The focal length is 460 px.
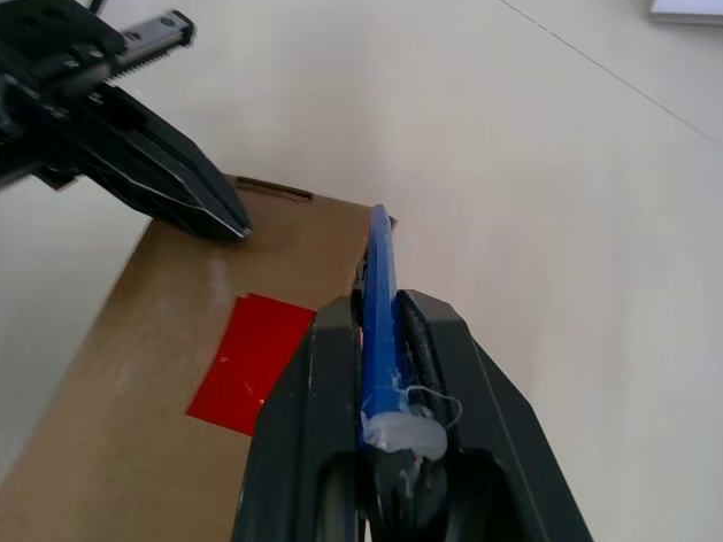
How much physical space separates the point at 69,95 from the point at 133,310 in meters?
0.074

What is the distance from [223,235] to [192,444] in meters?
0.070

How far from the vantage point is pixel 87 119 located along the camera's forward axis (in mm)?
149

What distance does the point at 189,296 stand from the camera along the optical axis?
161 millimetres

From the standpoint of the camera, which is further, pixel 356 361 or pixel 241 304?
pixel 241 304

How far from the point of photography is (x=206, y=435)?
13.5 centimetres

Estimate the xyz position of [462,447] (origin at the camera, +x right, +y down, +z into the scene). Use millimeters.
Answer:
(13, 23, 58)

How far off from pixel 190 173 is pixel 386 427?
4.99 inches

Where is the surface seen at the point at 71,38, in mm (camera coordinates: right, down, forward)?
(-95, -76, 145)

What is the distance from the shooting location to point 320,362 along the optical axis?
0.069 m

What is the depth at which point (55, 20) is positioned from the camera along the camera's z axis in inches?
5.74

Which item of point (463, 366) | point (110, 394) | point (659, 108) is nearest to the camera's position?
point (463, 366)

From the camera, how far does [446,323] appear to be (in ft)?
0.248

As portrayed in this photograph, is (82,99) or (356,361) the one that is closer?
(356,361)

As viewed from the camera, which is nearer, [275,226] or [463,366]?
[463,366]

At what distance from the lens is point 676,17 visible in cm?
29.5

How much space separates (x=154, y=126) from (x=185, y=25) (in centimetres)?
5.1

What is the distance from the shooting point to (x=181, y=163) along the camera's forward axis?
0.156 metres

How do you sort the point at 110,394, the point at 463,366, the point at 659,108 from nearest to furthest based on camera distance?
1. the point at 463,366
2. the point at 110,394
3. the point at 659,108

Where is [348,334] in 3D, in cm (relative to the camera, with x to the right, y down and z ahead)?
(-0.2, 1.0, 7.4)

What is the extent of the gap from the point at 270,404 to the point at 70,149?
136mm

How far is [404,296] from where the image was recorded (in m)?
0.090

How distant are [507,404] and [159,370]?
121 millimetres
